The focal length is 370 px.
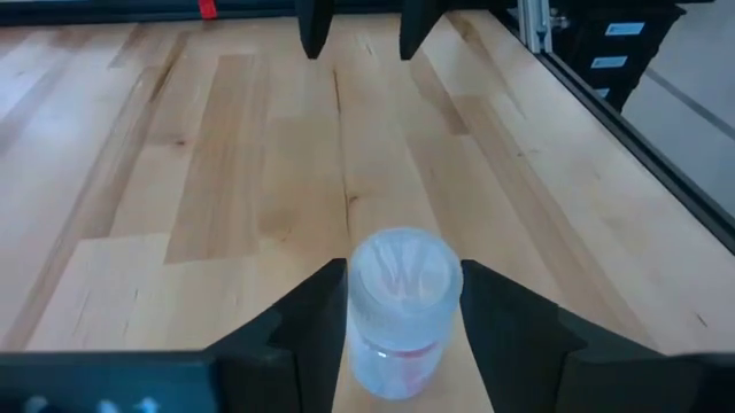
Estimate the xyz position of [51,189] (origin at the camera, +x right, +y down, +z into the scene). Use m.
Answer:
(-0.191, -0.011, 0.219)

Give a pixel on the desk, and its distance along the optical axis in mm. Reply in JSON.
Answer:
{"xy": [230, 172], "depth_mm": 239}

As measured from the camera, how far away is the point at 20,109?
0.274 metres

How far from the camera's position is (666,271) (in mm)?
197

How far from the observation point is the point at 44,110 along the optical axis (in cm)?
27.4

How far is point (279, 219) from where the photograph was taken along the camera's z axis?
0.213 meters

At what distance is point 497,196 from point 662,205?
10.4 centimetres

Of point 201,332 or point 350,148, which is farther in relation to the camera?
point 350,148

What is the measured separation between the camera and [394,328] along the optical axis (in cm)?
10.0

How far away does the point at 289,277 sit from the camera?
0.184 m

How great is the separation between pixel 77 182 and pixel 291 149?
0.427 ft

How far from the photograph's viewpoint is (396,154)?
0.838ft

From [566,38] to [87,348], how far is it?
20.75 inches

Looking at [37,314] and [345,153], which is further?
[345,153]

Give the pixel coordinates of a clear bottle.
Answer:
(400, 310)

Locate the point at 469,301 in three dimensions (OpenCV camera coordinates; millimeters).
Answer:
(25, 23, 94)

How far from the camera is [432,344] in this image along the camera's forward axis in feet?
0.352

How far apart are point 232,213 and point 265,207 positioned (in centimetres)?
1.9

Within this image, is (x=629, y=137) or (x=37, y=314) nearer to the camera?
(x=37, y=314)
